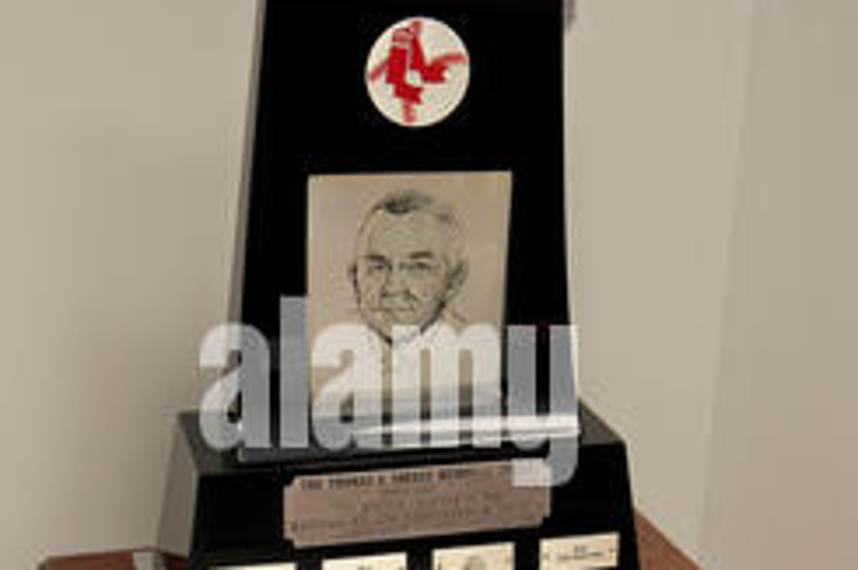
<question>the camera and the small metal nameplate at (411,505) less than 7 ft apart?
1) Yes
2) No</question>
<answer>1)</answer>
<question>How far away from the viewer does point (656,50) sit?
1) 5.1 ft
2) 2.4 ft
3) 1.1 ft</question>
<answer>1)</answer>
<question>For this image, determine the depth of the trophy.
1) 5.8 ft
2) 2.9 ft
3) 8.3 ft
4) 4.1 ft</question>
<answer>4)</answer>
<question>Estimate the true distance between point (285,351) and the small metal nameplate at (411,505).
1) 0.3 ft
2) 0.2 ft
3) 0.4 ft
4) 0.1 ft</question>
<answer>3)</answer>
<question>How far away does point (78,68) sit from the point where this was shot?
1) 4.6 ft
2) 12.5 ft
3) 7.6 ft
4) 2.8 ft</question>
<answer>1)</answer>
<question>Looking at this photo, what's the depth of point (285,351)?
1) 1.1 ft
2) 2.1 ft
3) 0.6 ft
4) 4.1 ft</question>
<answer>4)</answer>
<question>the depth at point (278,124)?
1) 8.5 ft
2) 1.9 ft
3) 4.0 ft
4) 18.1 ft</question>
<answer>3)</answer>
<question>What's the distance between the trophy at (383,498) and point (78,68)?
1) 1.3 ft
2) 0.7 ft
3) 2.2 ft</question>
<answer>1)</answer>
